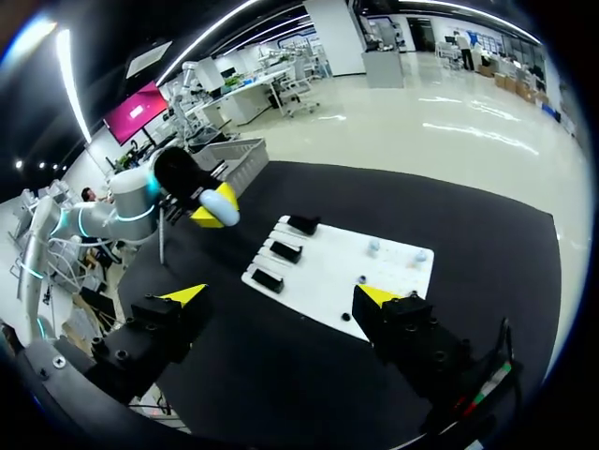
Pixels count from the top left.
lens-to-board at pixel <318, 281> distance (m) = 0.3
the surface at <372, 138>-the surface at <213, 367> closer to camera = surface at <213, 367>
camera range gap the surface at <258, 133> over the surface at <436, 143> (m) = 1.5
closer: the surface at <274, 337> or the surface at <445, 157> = surface at <274, 337>
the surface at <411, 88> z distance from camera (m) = 2.5
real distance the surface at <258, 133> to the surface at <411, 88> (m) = 3.0
